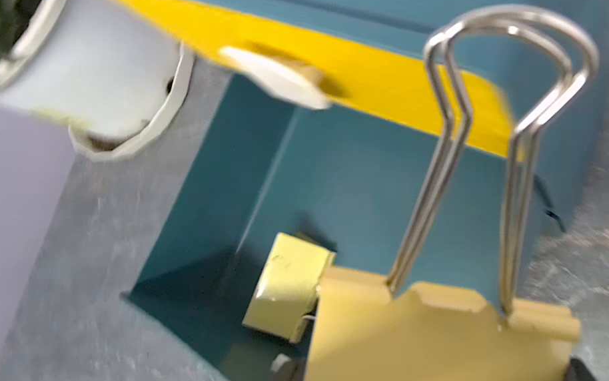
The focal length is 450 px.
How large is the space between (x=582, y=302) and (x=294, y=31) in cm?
23.8

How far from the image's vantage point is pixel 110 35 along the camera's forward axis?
1.478ft

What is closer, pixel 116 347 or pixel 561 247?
pixel 561 247

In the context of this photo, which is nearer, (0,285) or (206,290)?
(206,290)

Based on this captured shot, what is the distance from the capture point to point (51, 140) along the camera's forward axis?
581 millimetres

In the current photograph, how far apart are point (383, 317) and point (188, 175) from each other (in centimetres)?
21.5

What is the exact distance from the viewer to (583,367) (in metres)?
0.082

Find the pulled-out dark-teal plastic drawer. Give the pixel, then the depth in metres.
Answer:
(225, 194), 0.307 metres

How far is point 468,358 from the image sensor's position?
0.086 meters

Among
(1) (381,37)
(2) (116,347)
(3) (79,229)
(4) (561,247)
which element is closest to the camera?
(1) (381,37)

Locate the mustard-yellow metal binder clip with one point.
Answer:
(440,355)

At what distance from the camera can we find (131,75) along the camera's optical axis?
476 mm

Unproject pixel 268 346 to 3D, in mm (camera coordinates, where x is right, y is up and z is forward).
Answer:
(-15, -81, 280)

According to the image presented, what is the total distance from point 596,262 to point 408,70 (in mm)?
217

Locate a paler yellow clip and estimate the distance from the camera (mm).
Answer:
[288, 287], 279 mm

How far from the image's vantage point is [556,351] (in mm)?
81

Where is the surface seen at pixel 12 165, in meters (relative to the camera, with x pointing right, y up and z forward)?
(-0.287, 0.030, 0.562)

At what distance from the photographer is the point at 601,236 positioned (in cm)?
25.4

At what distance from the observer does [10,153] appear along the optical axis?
22.04 inches

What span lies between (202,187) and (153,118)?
0.243 metres
